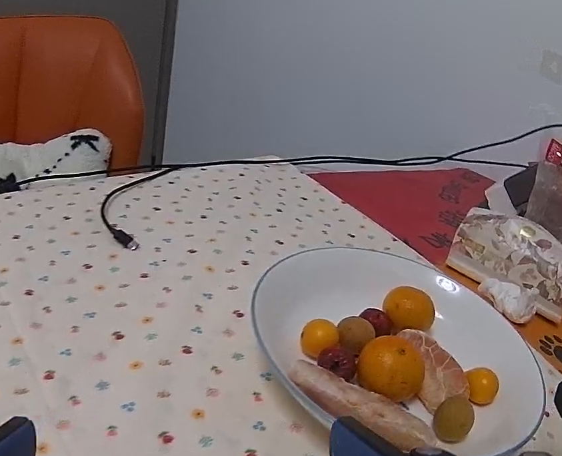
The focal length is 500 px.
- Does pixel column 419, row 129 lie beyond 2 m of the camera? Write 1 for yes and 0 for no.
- 0
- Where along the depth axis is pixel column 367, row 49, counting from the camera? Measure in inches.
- 43.5 in
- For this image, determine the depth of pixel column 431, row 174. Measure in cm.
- 81.0 cm
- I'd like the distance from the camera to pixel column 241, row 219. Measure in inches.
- 19.0 in
